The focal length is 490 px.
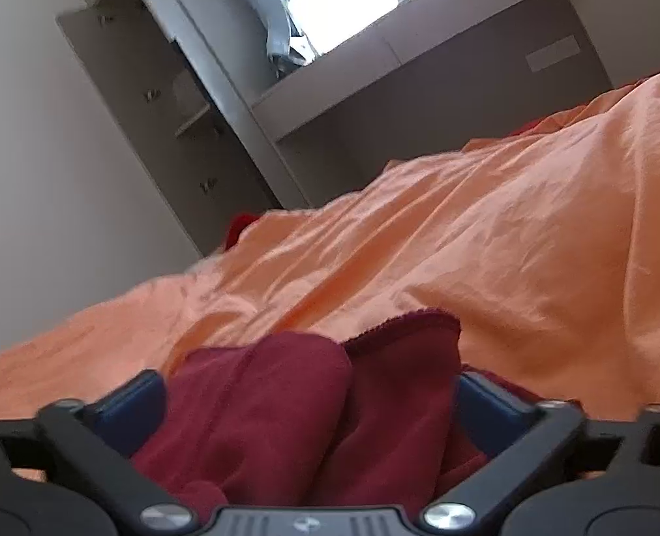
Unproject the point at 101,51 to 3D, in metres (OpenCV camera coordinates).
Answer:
(-1.160, -1.106, 2.104)

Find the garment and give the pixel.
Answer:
(278,406)

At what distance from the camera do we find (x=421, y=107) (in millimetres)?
2229

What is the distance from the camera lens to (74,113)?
1.949 metres

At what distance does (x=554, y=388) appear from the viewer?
0.213 metres

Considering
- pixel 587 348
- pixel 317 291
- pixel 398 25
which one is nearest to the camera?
pixel 587 348

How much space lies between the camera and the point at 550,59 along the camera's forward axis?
1840mm

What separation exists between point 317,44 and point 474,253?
237.4 centimetres

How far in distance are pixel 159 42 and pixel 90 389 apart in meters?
2.312

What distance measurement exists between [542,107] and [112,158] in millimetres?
1994

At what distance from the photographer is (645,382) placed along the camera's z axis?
0.534 feet

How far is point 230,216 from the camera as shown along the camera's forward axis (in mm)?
2486

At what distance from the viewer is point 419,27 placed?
1567mm

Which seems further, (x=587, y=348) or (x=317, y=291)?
(x=317, y=291)

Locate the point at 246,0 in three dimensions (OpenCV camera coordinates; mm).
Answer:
(-421, -1389, 2218)

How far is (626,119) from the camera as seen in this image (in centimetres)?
30.6

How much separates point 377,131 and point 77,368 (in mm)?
1941

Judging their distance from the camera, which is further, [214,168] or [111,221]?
[214,168]
